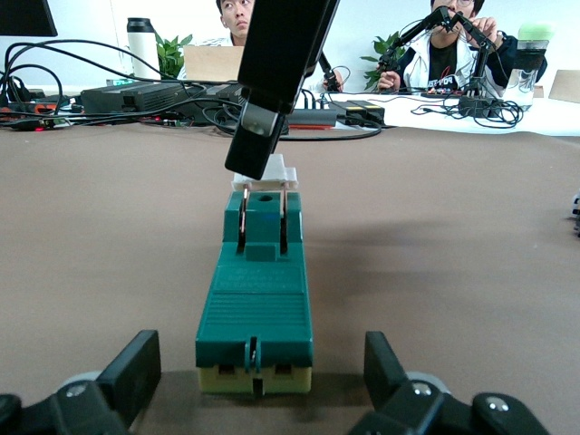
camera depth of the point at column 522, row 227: 28.4 cm
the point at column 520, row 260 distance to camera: 23.7 cm
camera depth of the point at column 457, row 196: 34.5 cm
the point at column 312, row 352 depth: 13.3 cm
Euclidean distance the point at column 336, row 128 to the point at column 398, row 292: 49.3 cm
